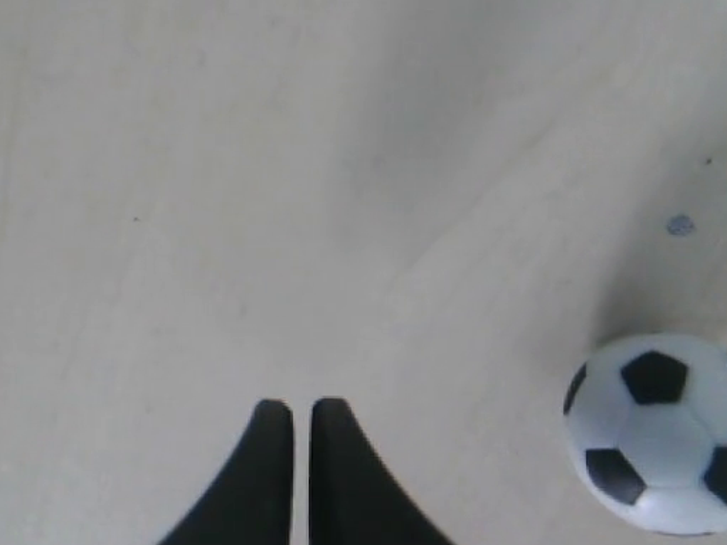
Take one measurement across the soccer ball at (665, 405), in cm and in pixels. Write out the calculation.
True size ≈ 3.2 cm
Endpoints: (665, 333), (665, 532)
Size in the image = 532 − 333 = 199 px
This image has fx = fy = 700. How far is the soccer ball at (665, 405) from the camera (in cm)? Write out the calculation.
Depth = focal length × true size / size in the image = 700 × 3.2 / 199 = 11.3 cm
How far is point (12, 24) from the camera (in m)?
0.11
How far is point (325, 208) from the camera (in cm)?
12.8
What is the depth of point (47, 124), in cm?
11.9
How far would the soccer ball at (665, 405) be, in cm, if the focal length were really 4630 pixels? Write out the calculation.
Depth = focal length × true size / size in the image = 4630 × 3.2 / 199 = 74.5 cm
